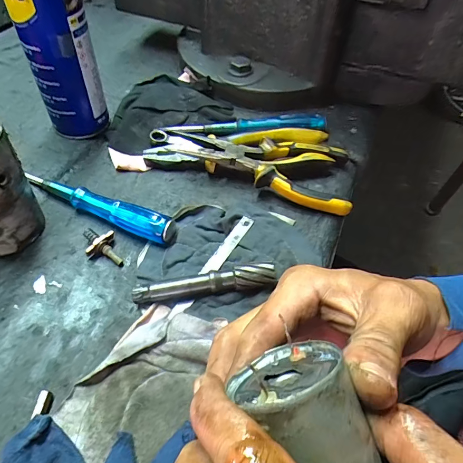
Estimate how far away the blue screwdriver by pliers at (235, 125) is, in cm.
41.6
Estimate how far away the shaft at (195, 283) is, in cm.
29.4
